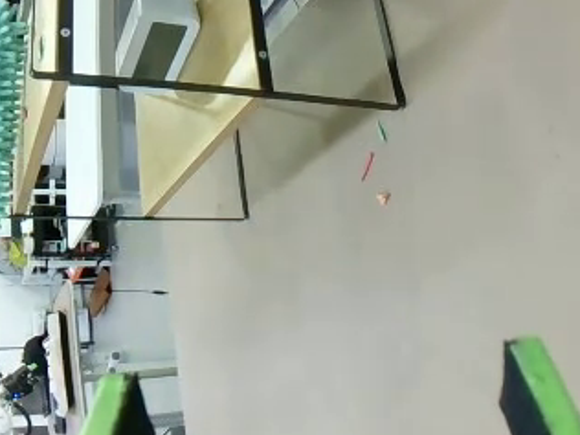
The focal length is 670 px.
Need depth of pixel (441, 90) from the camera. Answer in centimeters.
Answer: Roughly 64.5 centimeters.
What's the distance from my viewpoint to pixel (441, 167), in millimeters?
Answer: Roughly 663 millimeters.
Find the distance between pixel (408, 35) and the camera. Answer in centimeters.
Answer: Roughly 70.2 centimeters.
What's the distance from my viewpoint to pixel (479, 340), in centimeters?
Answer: Roughly 59.6 centimeters.
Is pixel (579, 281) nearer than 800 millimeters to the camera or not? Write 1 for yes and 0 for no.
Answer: 1
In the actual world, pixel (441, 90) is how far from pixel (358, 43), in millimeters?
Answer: Roughly 117 millimeters.
